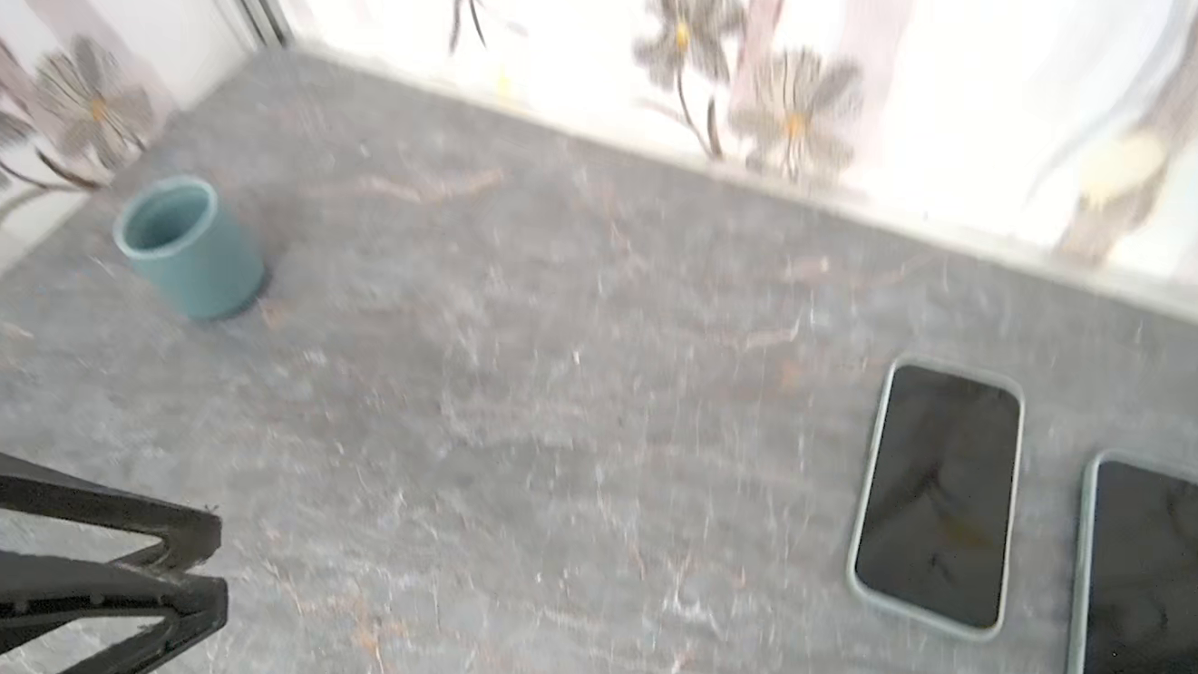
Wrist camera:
Looking at the teal cup at pixel (193, 279), how wide is it?
roughly 71 mm
